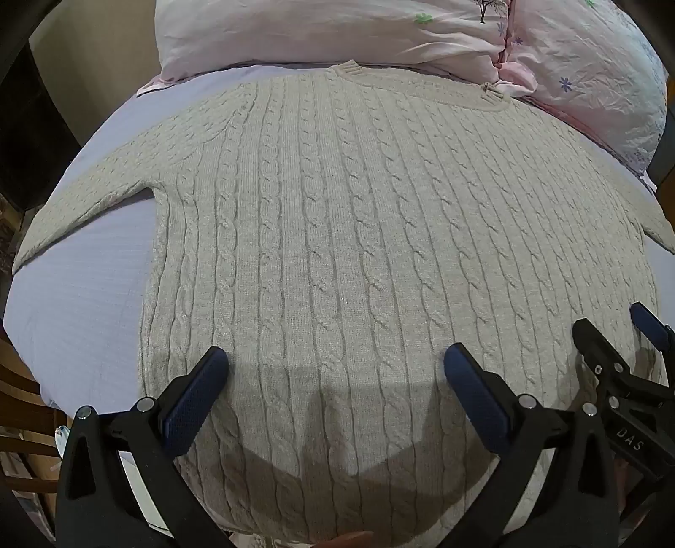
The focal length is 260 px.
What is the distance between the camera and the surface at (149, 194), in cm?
15.8 centimeters
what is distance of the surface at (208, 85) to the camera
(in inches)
9.0 inches
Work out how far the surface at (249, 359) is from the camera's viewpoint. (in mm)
111 millimeters
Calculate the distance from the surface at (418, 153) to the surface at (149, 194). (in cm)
20.7 centimeters
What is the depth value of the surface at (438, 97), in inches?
8.2 inches
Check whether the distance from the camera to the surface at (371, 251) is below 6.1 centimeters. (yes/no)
no
